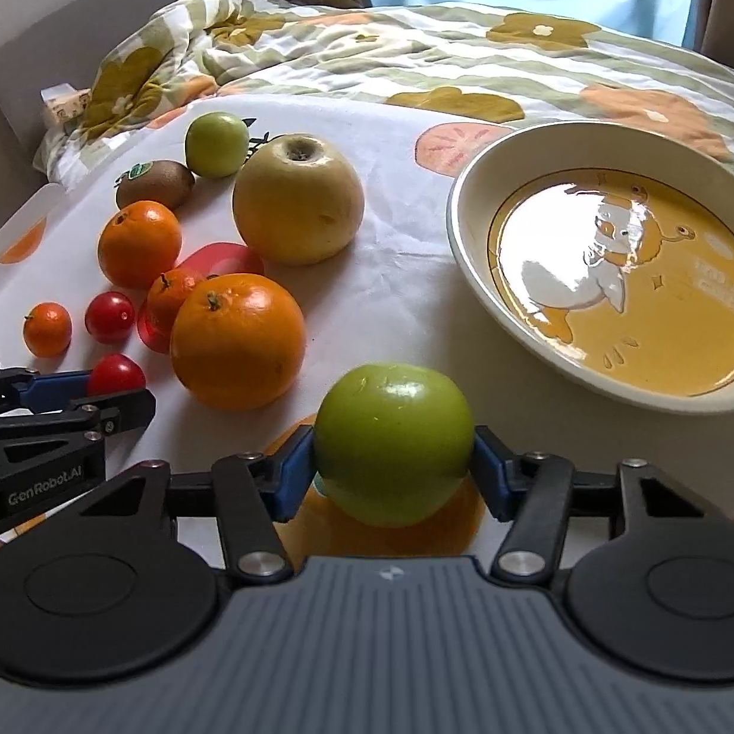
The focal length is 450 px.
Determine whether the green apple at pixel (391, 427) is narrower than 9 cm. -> yep
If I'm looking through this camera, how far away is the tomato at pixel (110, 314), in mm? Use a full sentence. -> The estimated depth of the tomato at pixel (110, 314) from the camera is 212 mm.
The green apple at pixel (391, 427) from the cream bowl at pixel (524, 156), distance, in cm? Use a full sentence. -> The Euclidean distance from the green apple at pixel (391, 427) to the cream bowl at pixel (524, 156) measures 19.2 cm.
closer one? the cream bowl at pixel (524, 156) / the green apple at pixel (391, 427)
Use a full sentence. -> The cream bowl at pixel (524, 156) and the green apple at pixel (391, 427) differ in depth, and the closer of them is the green apple.
